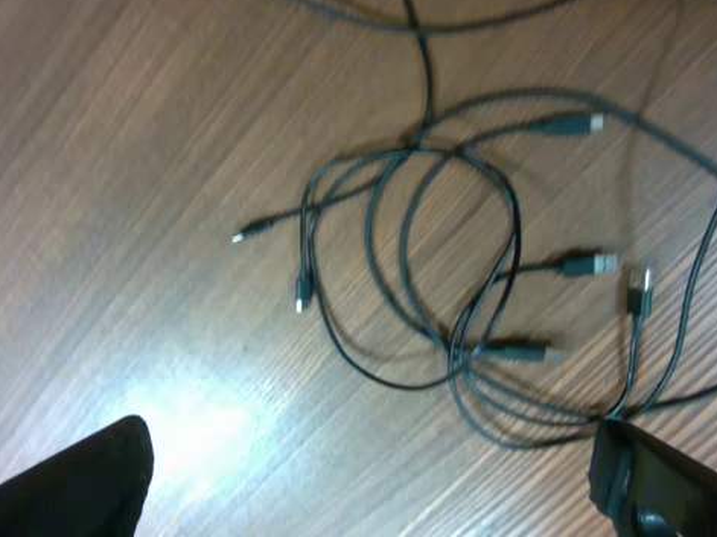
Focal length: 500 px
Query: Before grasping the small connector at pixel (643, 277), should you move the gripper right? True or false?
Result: true
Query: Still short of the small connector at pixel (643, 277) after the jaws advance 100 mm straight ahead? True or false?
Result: true
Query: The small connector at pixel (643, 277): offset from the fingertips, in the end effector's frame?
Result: right: 157 mm, down: 60 mm, forward: 194 mm
